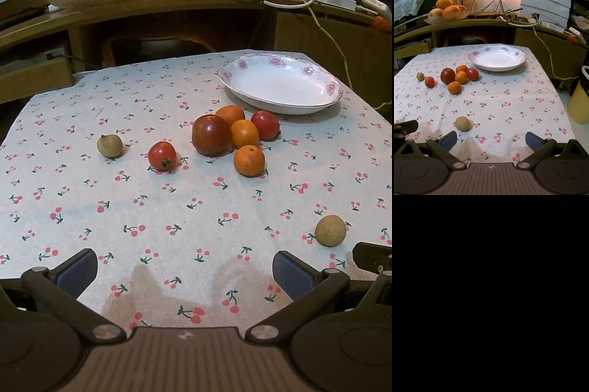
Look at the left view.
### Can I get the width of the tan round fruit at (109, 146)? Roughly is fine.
About 3 cm.

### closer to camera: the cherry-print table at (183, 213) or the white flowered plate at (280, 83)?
The cherry-print table.

